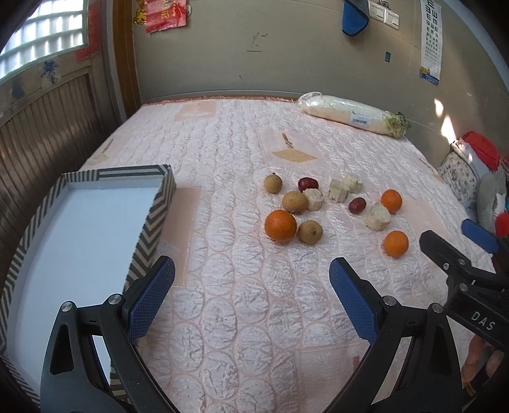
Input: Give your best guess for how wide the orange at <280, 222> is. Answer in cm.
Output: roughly 3.1 centimetres
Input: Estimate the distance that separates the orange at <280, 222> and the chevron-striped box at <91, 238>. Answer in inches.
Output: roughly 8.9 inches
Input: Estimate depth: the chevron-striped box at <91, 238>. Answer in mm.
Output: roughly 180 millimetres
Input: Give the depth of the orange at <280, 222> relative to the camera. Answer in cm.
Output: roughly 18.1 centimetres
